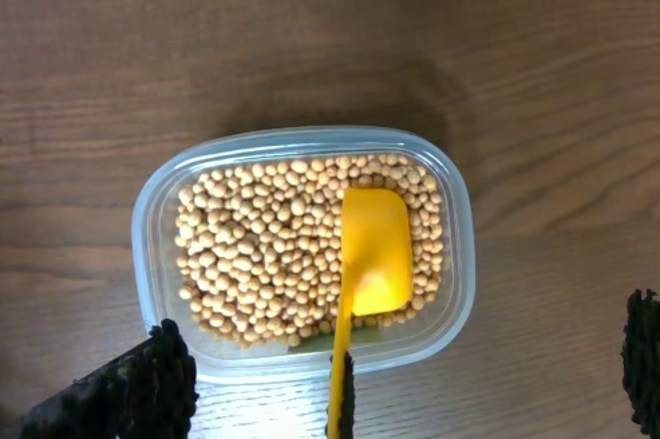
Input: Along the approach vector, what's the offset from the TCP to the scoop? Answer in a sentence.
Output: That'd be 0.112m.
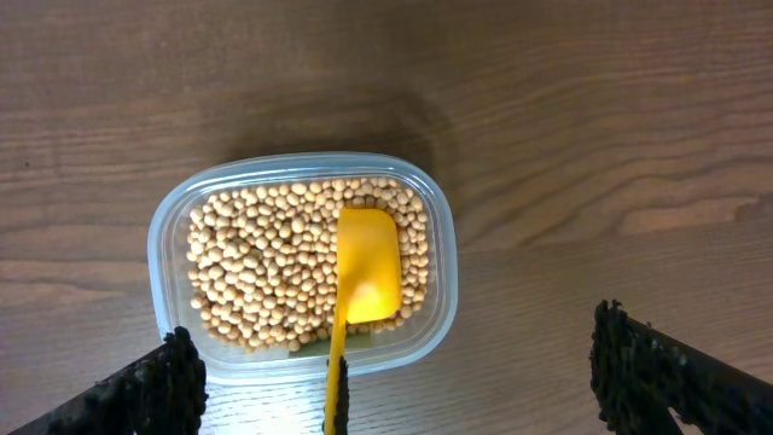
Input: Along the approach vector, what's the offset from the TCP to the scoop? Answer in a sentence.
Output: That'd be 0.112m.
